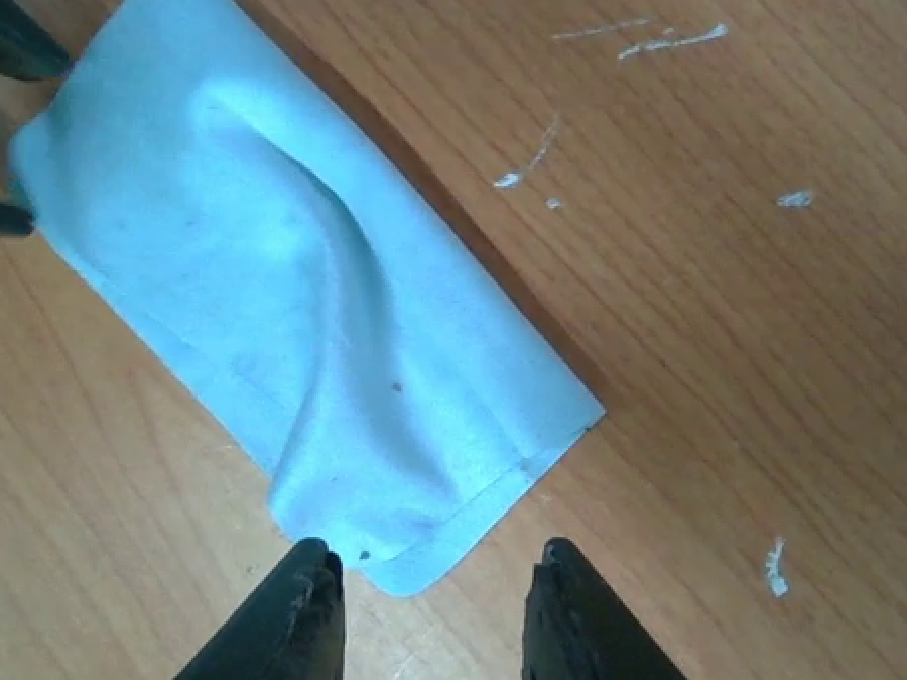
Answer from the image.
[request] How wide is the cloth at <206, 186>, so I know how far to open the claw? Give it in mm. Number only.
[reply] 65
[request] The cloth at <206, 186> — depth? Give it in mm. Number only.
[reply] 171
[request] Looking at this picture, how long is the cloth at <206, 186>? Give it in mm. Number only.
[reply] 137
